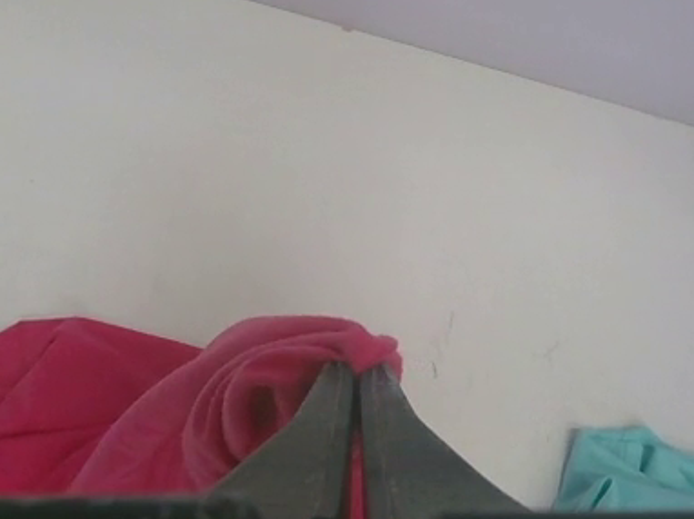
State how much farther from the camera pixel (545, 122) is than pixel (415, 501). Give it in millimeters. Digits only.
572

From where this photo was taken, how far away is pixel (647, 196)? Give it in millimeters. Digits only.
647

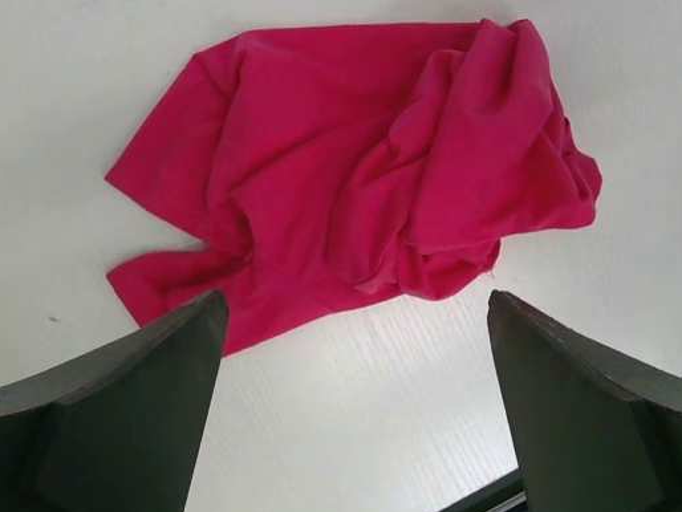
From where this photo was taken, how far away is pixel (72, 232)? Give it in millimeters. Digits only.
349

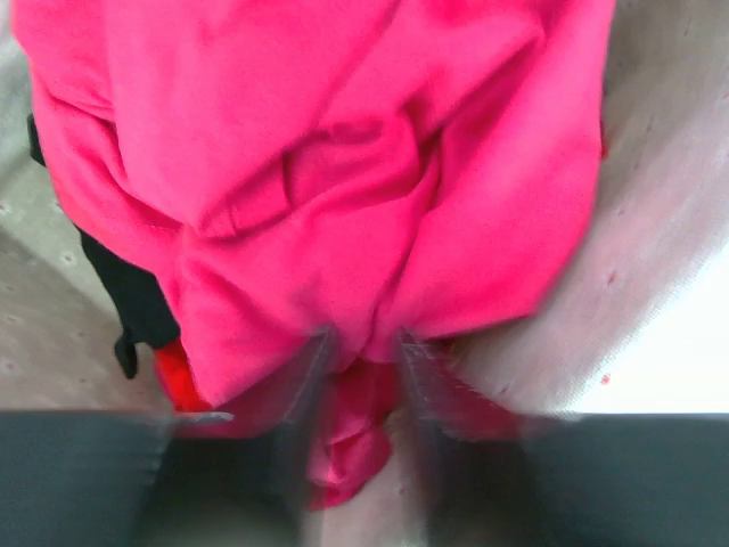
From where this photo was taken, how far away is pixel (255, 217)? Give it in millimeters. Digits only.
137

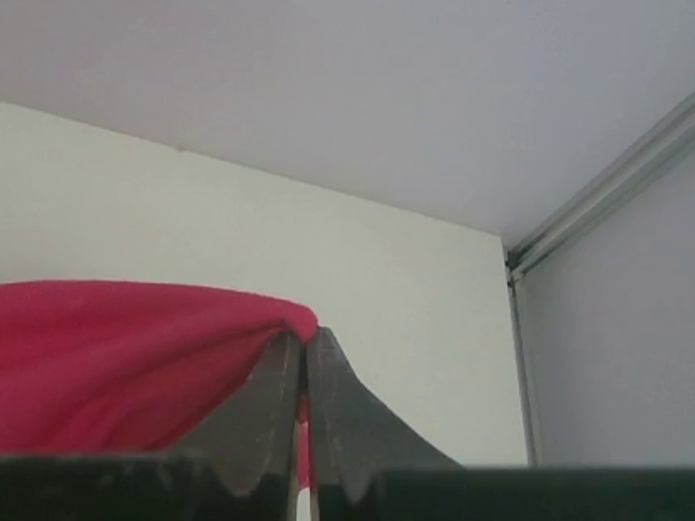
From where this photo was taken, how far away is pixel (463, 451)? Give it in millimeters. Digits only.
652

